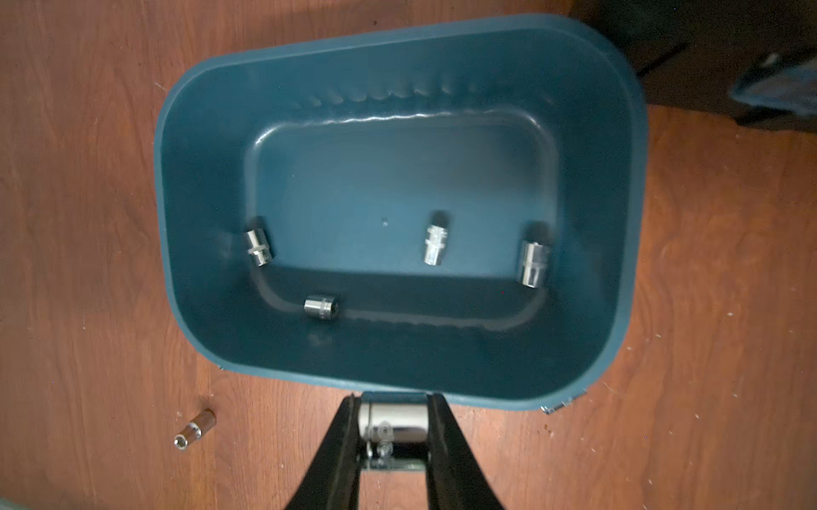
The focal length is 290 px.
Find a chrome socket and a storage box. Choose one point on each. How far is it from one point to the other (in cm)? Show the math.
Chrome socket: at (392, 426), depth ~ 8.0 cm
Storage box: at (176, 176), depth ~ 17.8 cm
Difference across the image ~ 16.3 cm
Depth difference = 17.8 - 8.0 = 9.8 cm
Straight-line distance = sqrt(difference across the image**2 + depth difference**2) = sqrt(16.3**2 + 9.8**2) = 19.0 cm
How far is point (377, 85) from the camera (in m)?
0.164
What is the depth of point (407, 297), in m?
0.206
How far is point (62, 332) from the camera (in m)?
0.284
